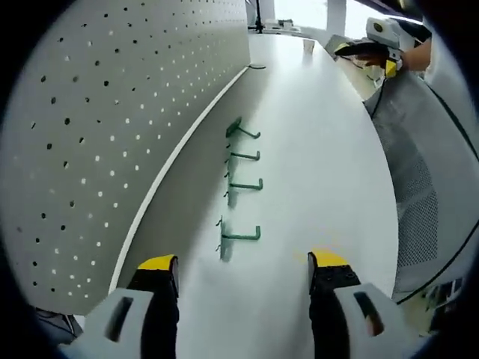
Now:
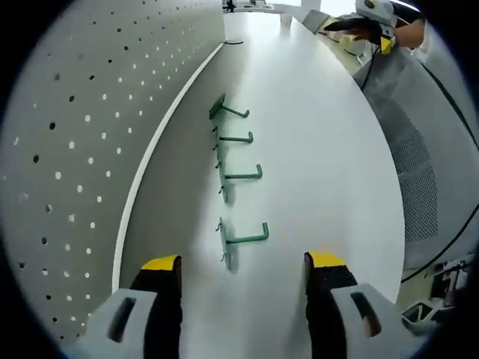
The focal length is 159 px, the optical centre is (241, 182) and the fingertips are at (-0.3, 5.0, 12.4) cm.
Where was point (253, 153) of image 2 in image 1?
[258, 169]
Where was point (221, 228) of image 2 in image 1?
[221, 224]
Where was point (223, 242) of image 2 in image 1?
[220, 235]
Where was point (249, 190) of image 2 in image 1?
[250, 198]
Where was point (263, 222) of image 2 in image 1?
[256, 225]
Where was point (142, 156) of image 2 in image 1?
[160, 169]
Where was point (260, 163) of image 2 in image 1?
[263, 177]
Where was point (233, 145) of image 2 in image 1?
[242, 161]
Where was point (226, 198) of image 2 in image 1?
[229, 202]
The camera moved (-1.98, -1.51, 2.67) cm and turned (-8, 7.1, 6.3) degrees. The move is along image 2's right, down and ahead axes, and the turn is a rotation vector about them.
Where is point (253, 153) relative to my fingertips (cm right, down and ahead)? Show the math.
In image 1: (258, 169)
Lens distortion: small
Corrected for the turn = (258, 169) rotated by (8, -7.1, -6.3) degrees = (236, 146)
Shift in x = 236 - 253 = -17 px
Pixels from centre = 236 - 241 = -5 px
Depth = (focal length * move right - pixels from centre * move ahead) / shift = (159 * (-1.98) - (-5) * 2.67) / (-17) = (-314.82 - (-13.35)) / (-17) = -301.47 / (-17) = 17.7 cm
Right of the camera = (x - centre x) * depth / focal length = (253 - 241) * 17.7 / 159 = 1.3 cm
Down from the camera = (y - centre y) * depth / focal length = (153 - 182) * 17.7 / 159 = -3.2 cm
From the fingertips = (right, down, depth) - fingertips = (1.3, -3.2, 17.7) - (-0.3, 5.0, 12.4) = (1.6, -8.2, 5.3) cm
Is that point where the fingertips would close? no
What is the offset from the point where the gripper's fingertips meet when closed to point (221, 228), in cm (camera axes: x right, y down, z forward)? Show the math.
In image 1: (221, 224)
Lens distortion: small
Corrected for the turn = (221, 224) rotated by (8, -7.1, -6.3) degrees = (205, 205)
Shift in y = 205 - 228 = -23 px
Pixels from centre = 205 - 182 = 23 px
Depth = (focal length * move down - pixels from centre * move ahead) / shift = (159 * (-1.51) - 23 * 2.67) / (-23) = (-240.09 - 61.41) / (-23) = -301.5 / (-23) = 13.1 cm
Right of the camera = (x - centre x) * depth / focal length = (221 - 241) * 13.1 / 159 = -1.6 cm
Down from the camera = (y - centre y) * depth / focal length = (228 - 182) * 13.1 / 159 = 3.8 cm
From the fingertips = (right, down, depth) - fingertips = (-1.6, 3.8, 13.1) - (-0.3, 5.0, 12.4) = (-1.3, -1.2, 0.7) cm
Is that point where the fingertips would close? maybe
